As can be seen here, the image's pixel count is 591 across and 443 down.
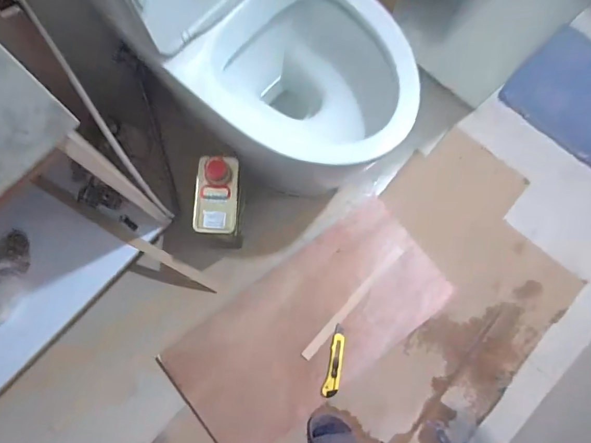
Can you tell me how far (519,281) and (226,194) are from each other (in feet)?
2.467

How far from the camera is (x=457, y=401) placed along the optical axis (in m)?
1.003

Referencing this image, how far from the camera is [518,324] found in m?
1.026

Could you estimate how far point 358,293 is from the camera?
39.72 inches

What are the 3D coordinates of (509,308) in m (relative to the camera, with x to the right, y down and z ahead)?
(0.522, 0.212, 1.038)

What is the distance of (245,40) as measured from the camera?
769mm

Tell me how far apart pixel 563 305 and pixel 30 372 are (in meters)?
1.273

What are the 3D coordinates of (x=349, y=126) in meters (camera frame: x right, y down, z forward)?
(0.107, -0.191, 0.829)

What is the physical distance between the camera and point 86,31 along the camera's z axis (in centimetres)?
79.3

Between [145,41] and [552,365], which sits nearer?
[145,41]

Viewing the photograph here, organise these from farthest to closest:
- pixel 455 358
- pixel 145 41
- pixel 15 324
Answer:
pixel 455 358, pixel 15 324, pixel 145 41

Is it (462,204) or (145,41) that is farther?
(462,204)

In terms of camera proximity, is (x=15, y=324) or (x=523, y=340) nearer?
(x=15, y=324)

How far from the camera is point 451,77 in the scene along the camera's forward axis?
1.522 metres

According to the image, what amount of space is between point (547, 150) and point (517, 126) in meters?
0.105

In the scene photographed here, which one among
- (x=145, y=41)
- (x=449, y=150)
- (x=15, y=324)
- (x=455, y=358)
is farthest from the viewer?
(x=449, y=150)

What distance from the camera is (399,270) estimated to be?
102.9cm

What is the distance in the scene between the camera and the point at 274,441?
93.7 centimetres

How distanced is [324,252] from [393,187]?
0.277m

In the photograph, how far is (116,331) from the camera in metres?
0.973

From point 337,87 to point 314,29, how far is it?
6.09 inches

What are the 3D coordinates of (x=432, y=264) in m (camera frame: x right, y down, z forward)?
(0.341, 0.107, 1.049)

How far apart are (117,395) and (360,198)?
2.496 ft
